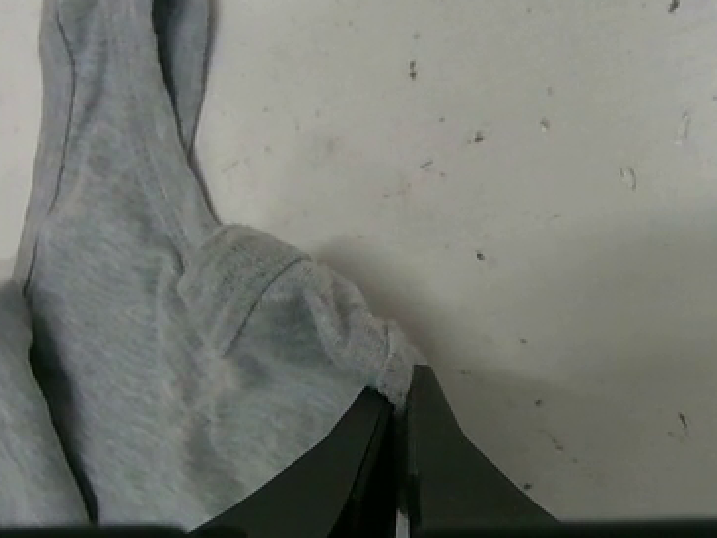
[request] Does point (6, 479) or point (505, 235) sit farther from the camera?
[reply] Point (6, 479).
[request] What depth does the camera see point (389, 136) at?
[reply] Roughly 163 mm.
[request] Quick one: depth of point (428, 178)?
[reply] Roughly 158 mm.
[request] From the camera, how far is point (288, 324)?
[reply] Roughly 169 mm.
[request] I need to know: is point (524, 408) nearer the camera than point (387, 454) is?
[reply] No.
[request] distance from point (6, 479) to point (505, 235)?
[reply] Roughly 165 mm.
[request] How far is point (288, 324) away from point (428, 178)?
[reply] Roughly 43 mm.
